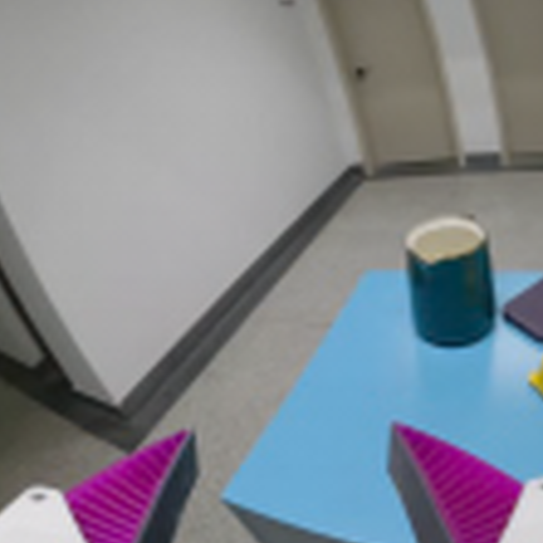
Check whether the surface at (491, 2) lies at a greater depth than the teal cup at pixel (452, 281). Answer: Yes
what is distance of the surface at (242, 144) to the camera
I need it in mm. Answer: ~2510 millimetres
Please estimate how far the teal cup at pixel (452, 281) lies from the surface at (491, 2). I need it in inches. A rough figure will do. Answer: ~133 inches
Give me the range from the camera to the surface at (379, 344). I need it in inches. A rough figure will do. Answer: ~19 inches
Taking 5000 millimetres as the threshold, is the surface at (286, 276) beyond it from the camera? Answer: No
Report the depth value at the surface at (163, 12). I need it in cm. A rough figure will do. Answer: ~196 centimetres
